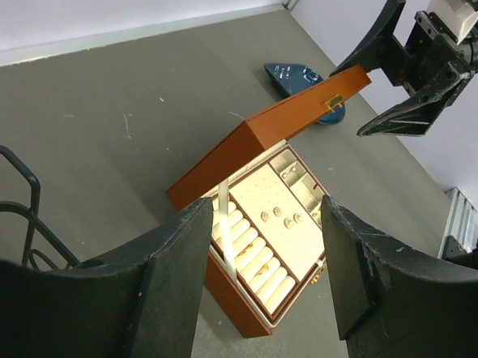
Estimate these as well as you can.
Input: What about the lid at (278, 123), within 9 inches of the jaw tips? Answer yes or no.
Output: yes
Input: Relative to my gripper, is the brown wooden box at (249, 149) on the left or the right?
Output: left
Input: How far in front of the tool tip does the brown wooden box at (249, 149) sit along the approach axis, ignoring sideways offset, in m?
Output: 0.090 meters
